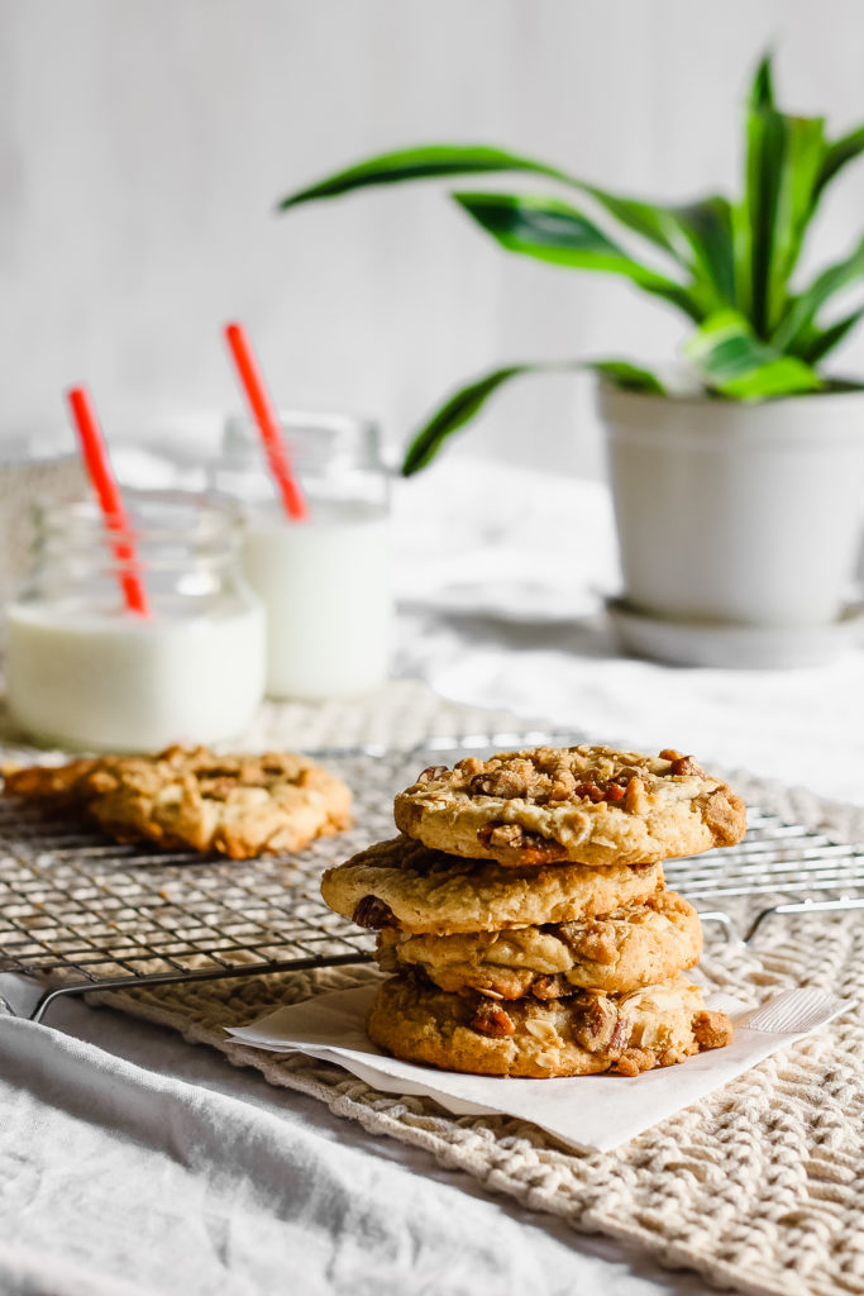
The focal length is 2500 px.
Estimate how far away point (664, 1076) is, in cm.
63.1
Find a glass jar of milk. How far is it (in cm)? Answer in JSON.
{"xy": [318, 551], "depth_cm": 105.4}
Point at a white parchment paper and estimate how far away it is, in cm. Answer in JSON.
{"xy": [544, 1097], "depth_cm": 61.4}
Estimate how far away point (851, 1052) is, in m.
0.660
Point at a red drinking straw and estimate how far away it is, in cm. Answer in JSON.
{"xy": [108, 496], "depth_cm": 96.0}
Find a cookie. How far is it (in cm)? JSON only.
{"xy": [545, 1030], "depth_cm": 62.5}
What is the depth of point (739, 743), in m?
1.024
